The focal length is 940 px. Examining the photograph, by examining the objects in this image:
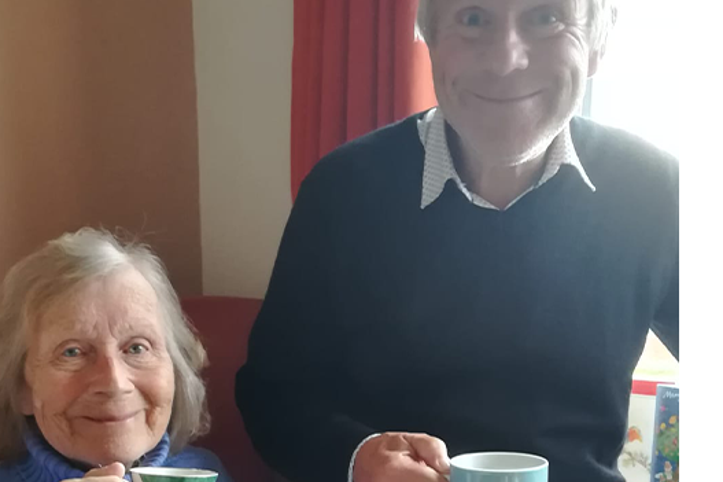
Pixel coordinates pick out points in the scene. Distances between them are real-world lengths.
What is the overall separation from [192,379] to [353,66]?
383 millimetres

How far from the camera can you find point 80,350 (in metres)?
0.92

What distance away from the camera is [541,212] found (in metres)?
0.99

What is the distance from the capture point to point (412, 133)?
1.02 m

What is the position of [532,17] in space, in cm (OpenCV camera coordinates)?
(17, -22, 95)

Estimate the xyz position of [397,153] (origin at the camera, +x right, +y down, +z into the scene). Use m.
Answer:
(0.04, -0.10, 1.03)

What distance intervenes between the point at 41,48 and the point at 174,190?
8.3 inches

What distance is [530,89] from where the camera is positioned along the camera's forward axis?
3.14 ft

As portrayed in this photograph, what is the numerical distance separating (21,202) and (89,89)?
0.48 feet

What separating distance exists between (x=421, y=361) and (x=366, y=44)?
352 millimetres

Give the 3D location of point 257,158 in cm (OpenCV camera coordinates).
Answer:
(-12, -9, 105)

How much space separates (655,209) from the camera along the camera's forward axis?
96cm

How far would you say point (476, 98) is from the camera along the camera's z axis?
0.98 metres

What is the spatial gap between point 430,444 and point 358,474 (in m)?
0.09

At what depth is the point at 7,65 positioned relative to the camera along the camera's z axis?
98 cm

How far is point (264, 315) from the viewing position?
3.46 feet

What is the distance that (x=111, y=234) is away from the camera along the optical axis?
39.4 inches

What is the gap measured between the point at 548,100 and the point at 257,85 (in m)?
0.32
